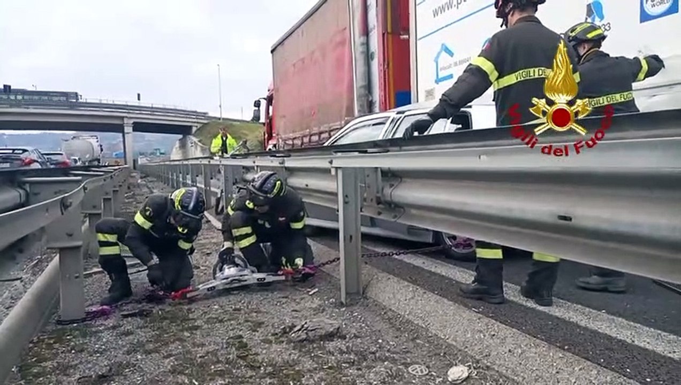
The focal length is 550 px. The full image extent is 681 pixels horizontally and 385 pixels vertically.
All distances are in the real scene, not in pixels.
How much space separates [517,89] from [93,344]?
2.95 meters

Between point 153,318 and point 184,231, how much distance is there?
0.95 m

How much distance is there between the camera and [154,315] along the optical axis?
3742mm

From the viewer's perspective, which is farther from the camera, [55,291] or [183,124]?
[183,124]

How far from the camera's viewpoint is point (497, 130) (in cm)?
220

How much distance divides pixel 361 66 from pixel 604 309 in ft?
21.2

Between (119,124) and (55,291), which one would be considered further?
(119,124)

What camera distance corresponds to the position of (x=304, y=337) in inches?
120

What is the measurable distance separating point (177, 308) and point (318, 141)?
746 cm

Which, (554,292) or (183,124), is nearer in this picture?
(554,292)

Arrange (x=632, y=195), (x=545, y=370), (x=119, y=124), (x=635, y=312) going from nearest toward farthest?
(x=632, y=195)
(x=545, y=370)
(x=635, y=312)
(x=119, y=124)

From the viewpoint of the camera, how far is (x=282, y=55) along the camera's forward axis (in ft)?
44.5

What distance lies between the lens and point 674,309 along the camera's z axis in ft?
10.8

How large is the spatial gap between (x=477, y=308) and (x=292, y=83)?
10.3 meters

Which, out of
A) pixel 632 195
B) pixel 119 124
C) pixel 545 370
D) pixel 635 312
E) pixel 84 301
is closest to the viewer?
pixel 632 195

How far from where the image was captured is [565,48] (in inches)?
133

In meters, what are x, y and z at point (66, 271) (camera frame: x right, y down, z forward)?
(-1.77, 0.51, 3.56)

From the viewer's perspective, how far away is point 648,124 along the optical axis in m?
1.63

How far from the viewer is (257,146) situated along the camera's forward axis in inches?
1247

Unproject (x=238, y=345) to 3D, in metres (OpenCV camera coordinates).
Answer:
(-0.56, 0.84, 3.04)

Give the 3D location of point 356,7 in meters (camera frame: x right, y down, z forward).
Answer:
(0.26, -2.99, 8.91)

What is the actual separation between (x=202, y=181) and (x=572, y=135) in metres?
8.84

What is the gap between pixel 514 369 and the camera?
2.50m
